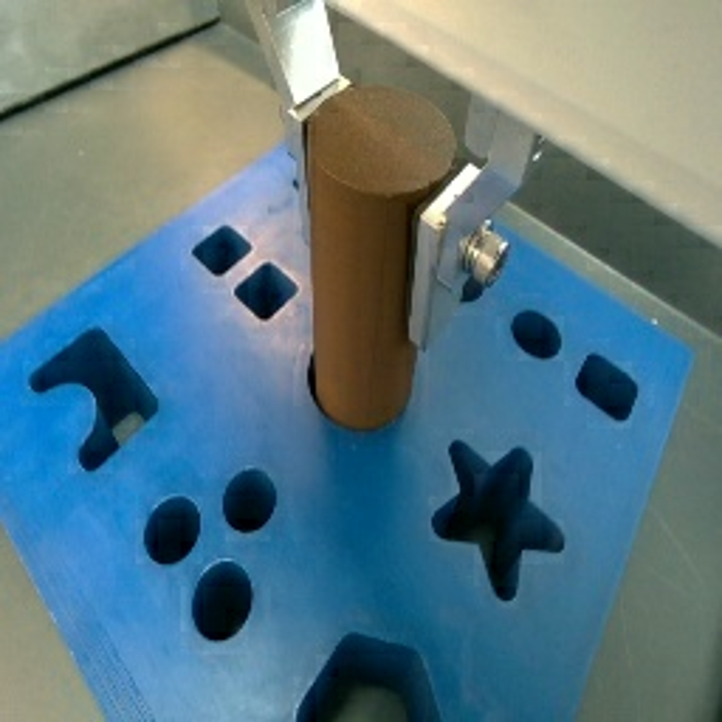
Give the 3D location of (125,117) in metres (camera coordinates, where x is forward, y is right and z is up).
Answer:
(0.369, -0.192, 0.155)

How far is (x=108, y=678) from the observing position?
0.127 m

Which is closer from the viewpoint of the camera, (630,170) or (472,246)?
(630,170)

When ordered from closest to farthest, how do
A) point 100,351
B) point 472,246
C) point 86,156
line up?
1. point 472,246
2. point 100,351
3. point 86,156

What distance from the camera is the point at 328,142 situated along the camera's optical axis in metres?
0.109

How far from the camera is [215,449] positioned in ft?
0.541

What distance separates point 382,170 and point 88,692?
18.3 centimetres

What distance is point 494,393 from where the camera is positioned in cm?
18.3

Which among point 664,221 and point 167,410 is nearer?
point 167,410

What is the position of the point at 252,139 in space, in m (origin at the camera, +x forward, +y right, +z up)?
(0.361, -0.083, 0.137)

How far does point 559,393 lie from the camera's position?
185mm

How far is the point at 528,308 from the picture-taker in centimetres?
20.9

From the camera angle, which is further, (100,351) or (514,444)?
(100,351)

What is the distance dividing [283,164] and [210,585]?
18.2 centimetres

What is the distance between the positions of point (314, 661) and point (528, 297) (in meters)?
0.155

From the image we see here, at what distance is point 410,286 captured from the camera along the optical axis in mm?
121

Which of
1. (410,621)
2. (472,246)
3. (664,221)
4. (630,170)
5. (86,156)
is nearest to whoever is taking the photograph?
(630,170)

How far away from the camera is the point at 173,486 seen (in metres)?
0.157

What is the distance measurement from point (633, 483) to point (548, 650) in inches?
2.49

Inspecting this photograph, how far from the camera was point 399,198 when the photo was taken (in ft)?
0.337

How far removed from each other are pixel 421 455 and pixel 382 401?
2.6 cm

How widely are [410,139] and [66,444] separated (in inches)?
5.82

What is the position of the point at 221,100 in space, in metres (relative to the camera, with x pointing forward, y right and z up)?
(0.390, -0.117, 0.174)
